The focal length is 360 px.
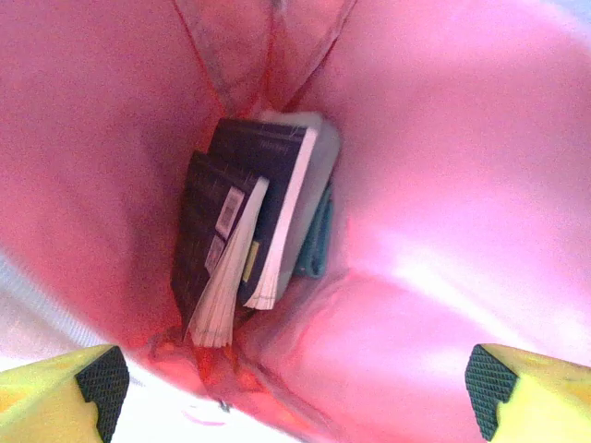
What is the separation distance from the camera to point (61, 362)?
8.1cm

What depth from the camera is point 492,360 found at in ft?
0.269

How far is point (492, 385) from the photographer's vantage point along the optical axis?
0.271 ft

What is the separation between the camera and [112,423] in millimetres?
87

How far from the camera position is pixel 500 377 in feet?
0.259

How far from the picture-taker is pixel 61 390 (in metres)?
0.070

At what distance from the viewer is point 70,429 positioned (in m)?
0.072

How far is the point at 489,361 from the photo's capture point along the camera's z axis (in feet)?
0.273

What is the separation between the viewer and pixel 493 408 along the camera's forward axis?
82mm
